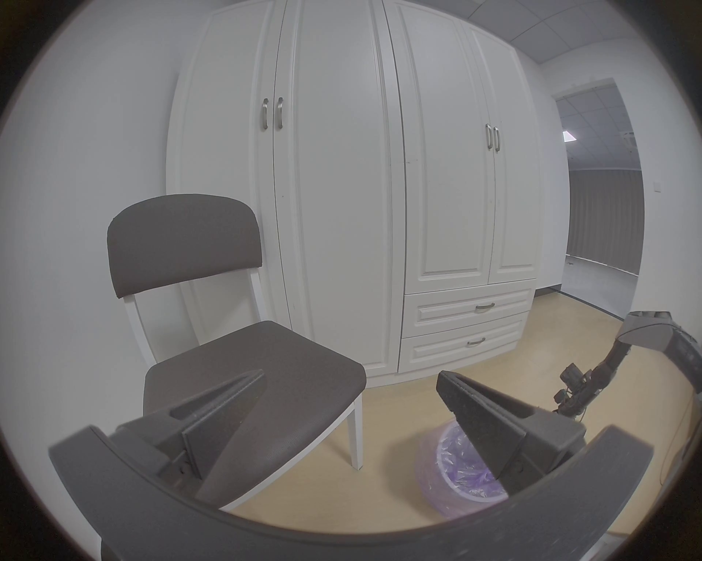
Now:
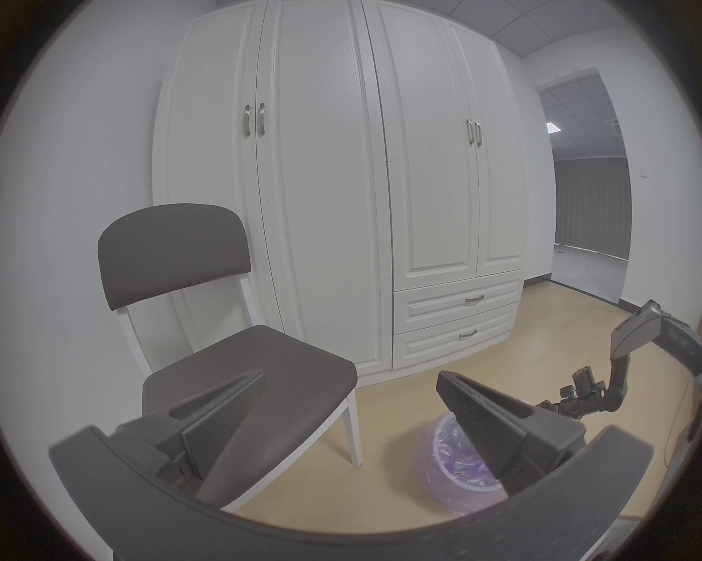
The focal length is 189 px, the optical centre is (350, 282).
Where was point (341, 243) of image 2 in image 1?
[354, 242]
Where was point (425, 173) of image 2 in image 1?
[442, 176]
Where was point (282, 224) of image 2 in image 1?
[296, 220]
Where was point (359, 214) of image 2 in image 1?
[375, 214]
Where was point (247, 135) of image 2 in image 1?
[264, 129]
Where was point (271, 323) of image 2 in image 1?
[279, 319]
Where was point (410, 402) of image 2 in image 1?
[414, 407]
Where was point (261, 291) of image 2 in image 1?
[271, 286]
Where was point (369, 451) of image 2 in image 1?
[369, 454]
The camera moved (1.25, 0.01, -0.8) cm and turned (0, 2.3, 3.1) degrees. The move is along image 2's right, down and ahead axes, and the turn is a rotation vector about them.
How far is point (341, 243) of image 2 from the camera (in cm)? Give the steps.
Same point in image 1: (354, 242)
Lens distortion: small
With the camera's turn undone = (354, 242) rotated by (0, -2.3, -3.1) degrees = (344, 242)
Parallax in x = 344 − 341 = 3 px, too small to triangulate
Depth by eye ≈ 58.4 cm
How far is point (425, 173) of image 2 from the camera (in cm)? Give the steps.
Same point in image 1: (442, 176)
Lens distortion: too large to triangulate
Depth by eye ≈ 56.8 cm
